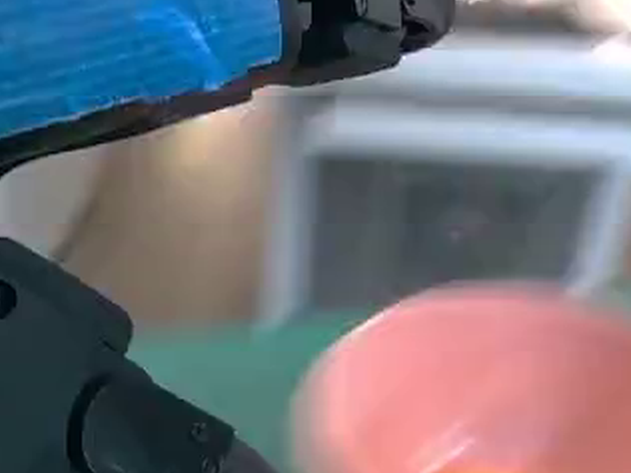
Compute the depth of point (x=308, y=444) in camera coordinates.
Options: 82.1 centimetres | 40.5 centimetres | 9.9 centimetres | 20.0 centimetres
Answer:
40.5 centimetres
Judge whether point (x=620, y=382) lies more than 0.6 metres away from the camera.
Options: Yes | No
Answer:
No
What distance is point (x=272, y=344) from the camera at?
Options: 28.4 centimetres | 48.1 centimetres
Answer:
48.1 centimetres
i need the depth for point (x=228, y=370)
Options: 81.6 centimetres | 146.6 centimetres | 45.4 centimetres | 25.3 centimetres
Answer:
45.4 centimetres
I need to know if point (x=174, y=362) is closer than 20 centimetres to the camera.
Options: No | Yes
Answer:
No
